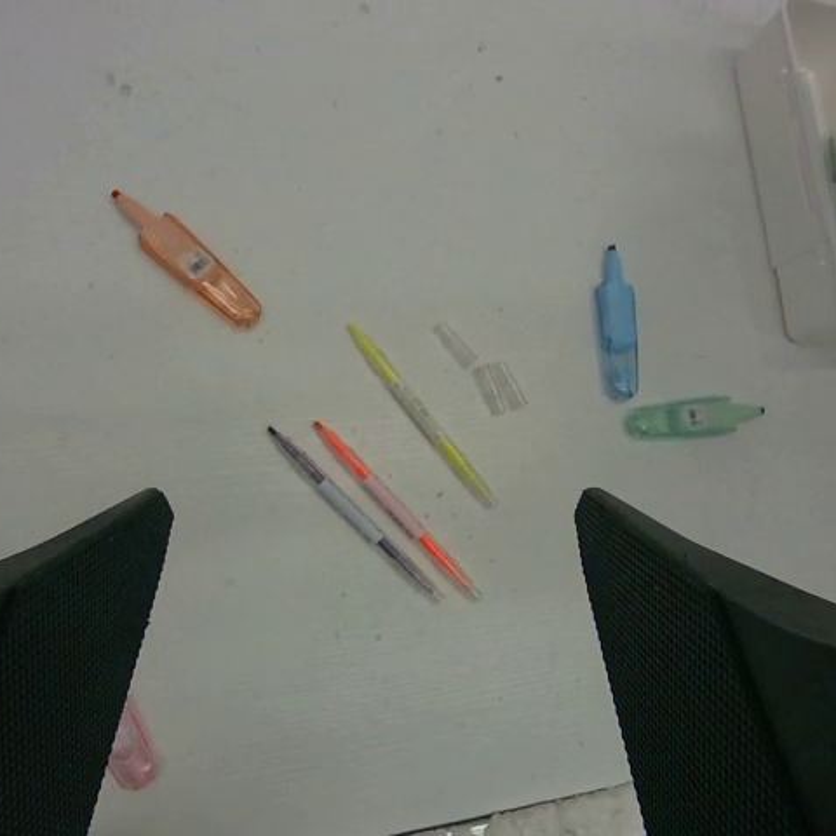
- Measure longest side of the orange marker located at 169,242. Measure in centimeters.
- 11 cm
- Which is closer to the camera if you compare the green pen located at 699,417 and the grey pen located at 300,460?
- the grey pen
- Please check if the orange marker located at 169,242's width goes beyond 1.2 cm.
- yes
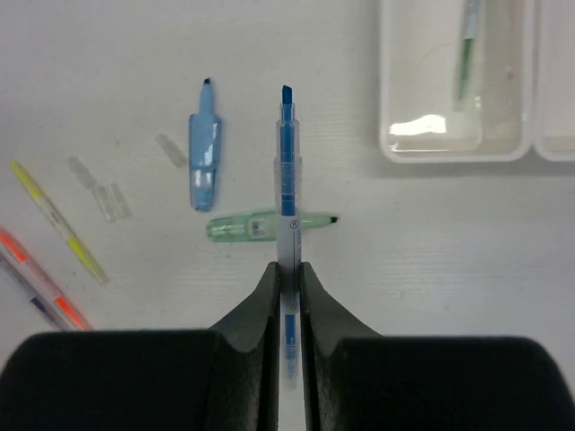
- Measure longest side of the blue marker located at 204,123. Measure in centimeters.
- 11 cm
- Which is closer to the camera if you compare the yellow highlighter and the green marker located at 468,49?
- the green marker
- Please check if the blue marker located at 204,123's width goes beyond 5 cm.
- no
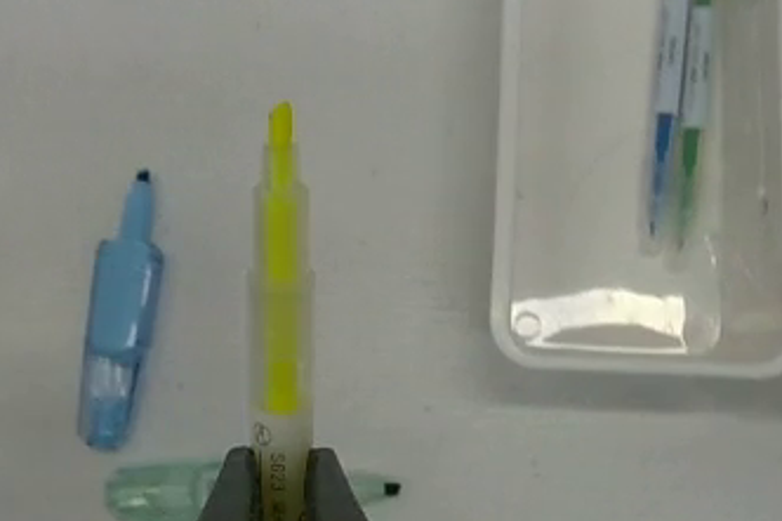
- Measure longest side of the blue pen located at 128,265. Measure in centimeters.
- 11 cm
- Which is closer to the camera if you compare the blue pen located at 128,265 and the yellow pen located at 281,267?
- the yellow pen
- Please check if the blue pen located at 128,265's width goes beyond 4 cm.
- no
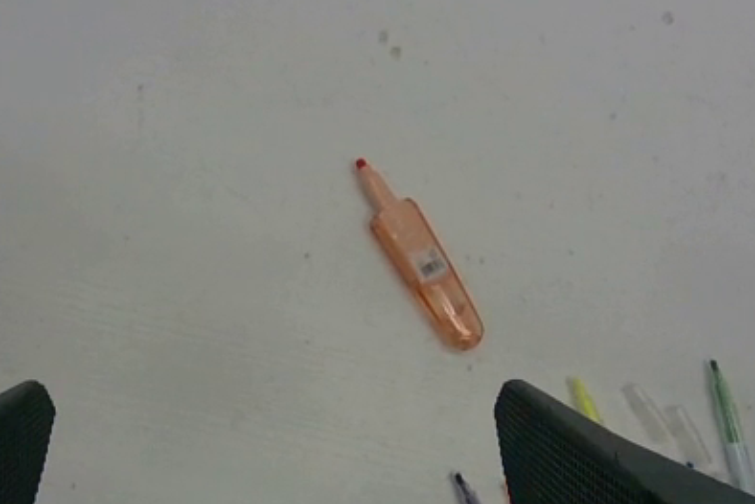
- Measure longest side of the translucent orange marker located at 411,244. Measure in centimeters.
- 11 cm
